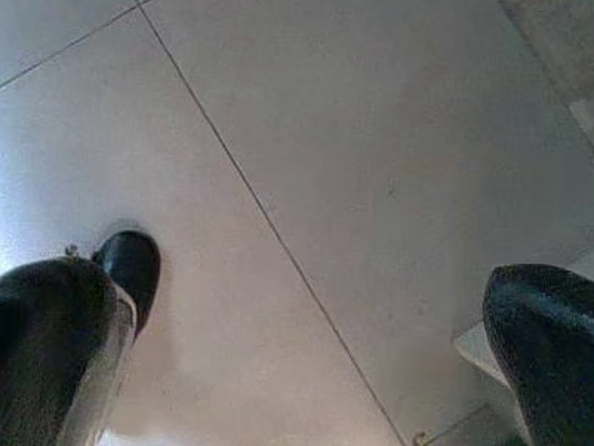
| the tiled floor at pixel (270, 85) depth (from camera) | 25 inches |
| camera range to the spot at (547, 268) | 4 inches |
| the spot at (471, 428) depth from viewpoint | 28 inches |
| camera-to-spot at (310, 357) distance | 26 inches |
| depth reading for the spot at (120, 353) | 4 inches |
